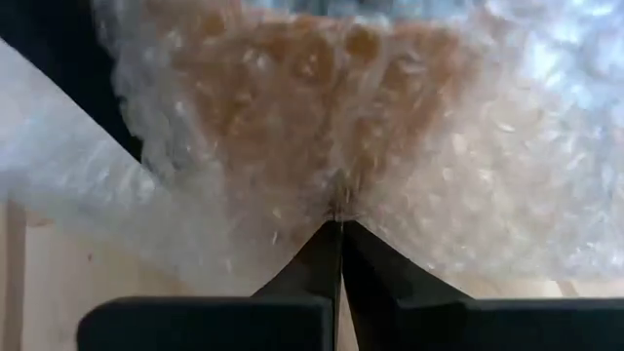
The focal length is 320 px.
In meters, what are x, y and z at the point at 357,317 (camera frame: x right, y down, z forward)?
(0.011, 0.037, 0.084)

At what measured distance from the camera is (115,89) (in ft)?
0.298

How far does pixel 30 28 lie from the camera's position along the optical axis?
7.2 cm

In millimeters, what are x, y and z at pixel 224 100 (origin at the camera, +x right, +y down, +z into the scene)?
(-35, -30, 123)

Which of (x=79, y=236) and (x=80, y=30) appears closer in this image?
(x=80, y=30)

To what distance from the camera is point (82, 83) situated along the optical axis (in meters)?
0.084

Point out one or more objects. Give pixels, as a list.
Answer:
- wrap [338,161]

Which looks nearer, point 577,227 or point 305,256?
point 305,256

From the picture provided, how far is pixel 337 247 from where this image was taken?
0.268 ft

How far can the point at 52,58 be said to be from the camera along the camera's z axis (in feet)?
0.253

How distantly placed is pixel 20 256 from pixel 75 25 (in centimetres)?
11.1

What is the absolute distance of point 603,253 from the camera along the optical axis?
0.153m

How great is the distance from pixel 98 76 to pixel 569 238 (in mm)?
204

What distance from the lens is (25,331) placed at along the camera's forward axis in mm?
124

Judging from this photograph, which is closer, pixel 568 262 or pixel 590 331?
pixel 590 331

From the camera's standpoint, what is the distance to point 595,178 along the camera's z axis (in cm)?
15.0
